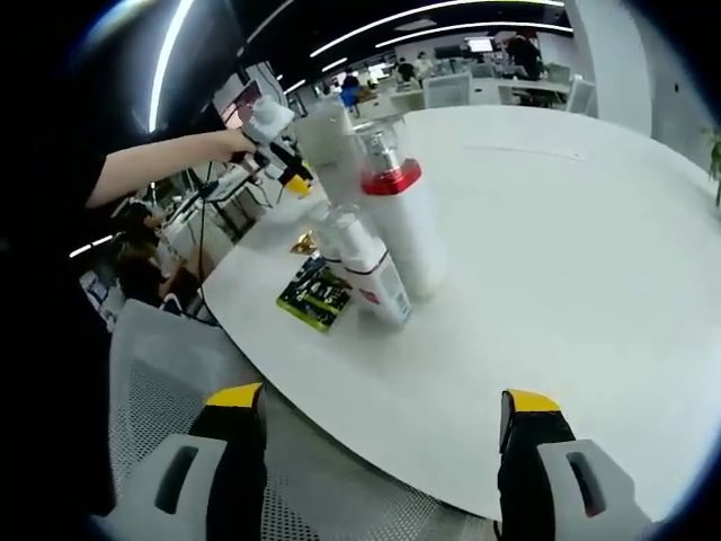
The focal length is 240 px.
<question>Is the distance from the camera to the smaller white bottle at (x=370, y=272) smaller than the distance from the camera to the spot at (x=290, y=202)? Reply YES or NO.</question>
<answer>YES</answer>
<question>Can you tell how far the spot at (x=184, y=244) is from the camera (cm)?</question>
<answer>About 127.3 centimetres from the camera.</answer>
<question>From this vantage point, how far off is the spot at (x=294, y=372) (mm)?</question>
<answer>Depth: 226 millimetres.</answer>
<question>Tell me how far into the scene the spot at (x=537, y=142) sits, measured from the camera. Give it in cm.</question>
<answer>Its depth is about 39.7 centimetres.</answer>
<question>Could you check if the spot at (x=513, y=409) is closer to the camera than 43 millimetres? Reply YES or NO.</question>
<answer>NO</answer>
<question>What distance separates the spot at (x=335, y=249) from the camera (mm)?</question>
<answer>I'd say 176 millimetres.</answer>
